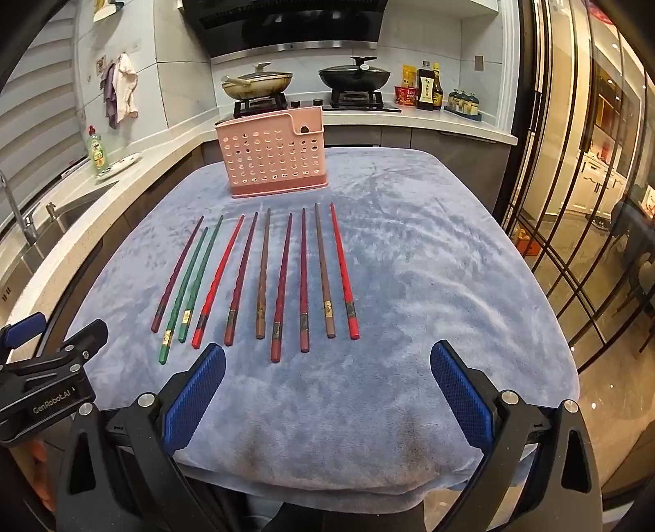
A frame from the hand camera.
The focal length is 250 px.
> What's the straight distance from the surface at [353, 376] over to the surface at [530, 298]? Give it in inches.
9.1 inches
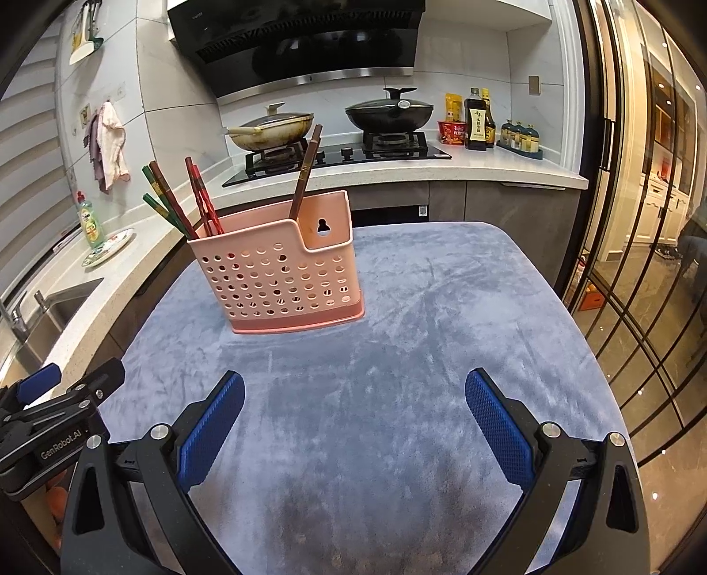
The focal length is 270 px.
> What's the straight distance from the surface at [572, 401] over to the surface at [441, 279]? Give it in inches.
9.6 inches
